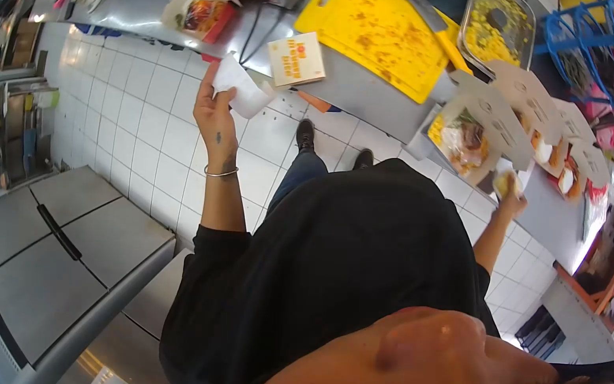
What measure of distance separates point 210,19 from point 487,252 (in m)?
0.826

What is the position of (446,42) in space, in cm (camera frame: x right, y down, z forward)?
(31.6, -33.4, 40.0)

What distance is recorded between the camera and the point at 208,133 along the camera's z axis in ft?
1.059

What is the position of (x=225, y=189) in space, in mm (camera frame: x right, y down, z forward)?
(-127, -3, 361)

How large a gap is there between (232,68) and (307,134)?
3.376 feet

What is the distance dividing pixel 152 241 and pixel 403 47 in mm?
1871

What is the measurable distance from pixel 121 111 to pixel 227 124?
6.722 ft

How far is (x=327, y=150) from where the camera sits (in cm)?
140.6

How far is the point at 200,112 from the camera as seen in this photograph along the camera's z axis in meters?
0.322

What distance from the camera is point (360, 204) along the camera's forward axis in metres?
0.246

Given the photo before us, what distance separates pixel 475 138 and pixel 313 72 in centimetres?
38.9

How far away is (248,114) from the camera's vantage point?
37.1cm

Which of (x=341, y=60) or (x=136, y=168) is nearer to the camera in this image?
(x=341, y=60)

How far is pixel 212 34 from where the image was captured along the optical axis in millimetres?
500

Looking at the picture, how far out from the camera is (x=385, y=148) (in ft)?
4.421

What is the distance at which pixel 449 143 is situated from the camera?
0.461 metres

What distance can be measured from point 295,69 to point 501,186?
22.14 inches

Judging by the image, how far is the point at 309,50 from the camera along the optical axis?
44.5 centimetres

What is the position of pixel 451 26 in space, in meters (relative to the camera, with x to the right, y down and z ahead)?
(0.341, -0.385, 0.395)
